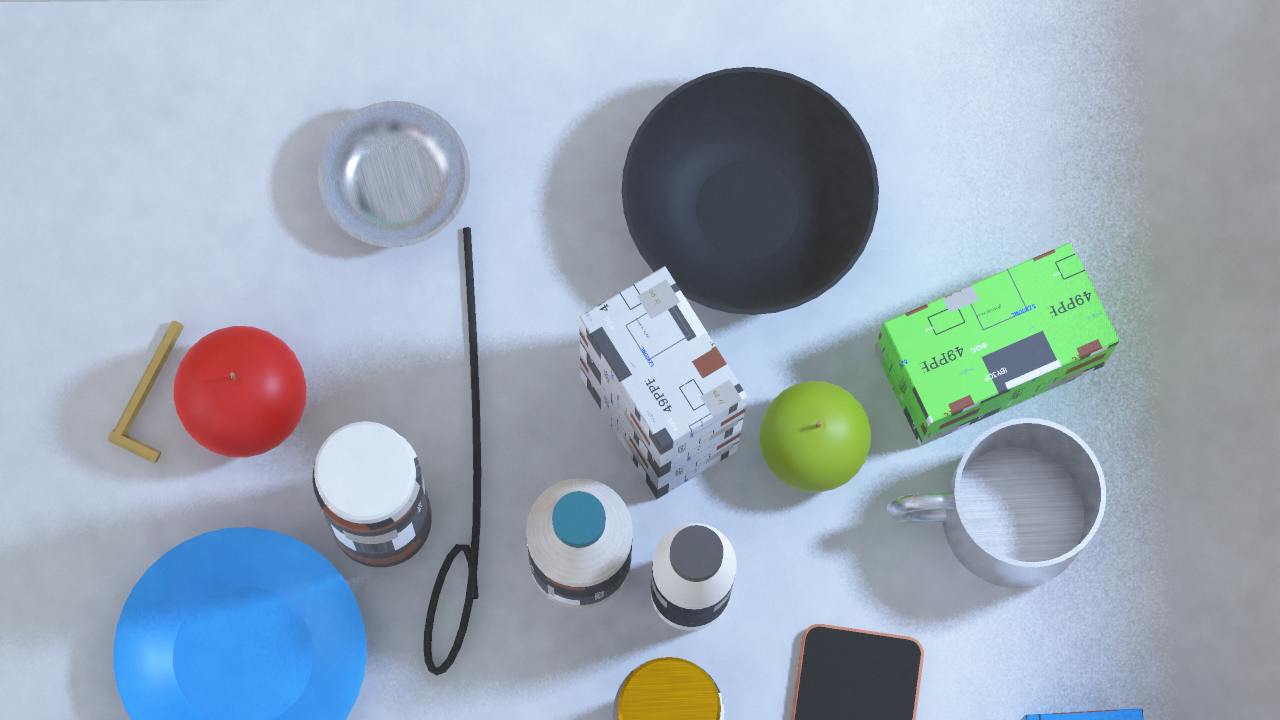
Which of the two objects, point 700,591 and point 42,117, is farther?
point 42,117

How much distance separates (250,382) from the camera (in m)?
1.99

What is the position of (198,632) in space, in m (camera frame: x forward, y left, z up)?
(2.021, 0.262, -0.162)

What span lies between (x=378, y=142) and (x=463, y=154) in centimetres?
5.8

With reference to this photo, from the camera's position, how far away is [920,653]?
2.02m

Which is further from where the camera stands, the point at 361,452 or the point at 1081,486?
the point at 1081,486

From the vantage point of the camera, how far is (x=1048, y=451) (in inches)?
80.33

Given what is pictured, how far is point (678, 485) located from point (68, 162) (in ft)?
1.39

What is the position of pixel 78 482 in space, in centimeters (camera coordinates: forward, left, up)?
(204.5, 33.7, -7.3)

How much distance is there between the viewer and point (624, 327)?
1910mm

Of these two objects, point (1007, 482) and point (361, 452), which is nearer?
point (361, 452)

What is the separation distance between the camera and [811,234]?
2.08 m

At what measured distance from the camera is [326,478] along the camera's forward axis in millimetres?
1891

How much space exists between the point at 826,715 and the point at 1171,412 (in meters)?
0.28

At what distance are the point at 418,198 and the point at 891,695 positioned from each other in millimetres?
417

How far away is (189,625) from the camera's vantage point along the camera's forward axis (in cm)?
202.2

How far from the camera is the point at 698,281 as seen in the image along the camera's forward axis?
2.06 meters
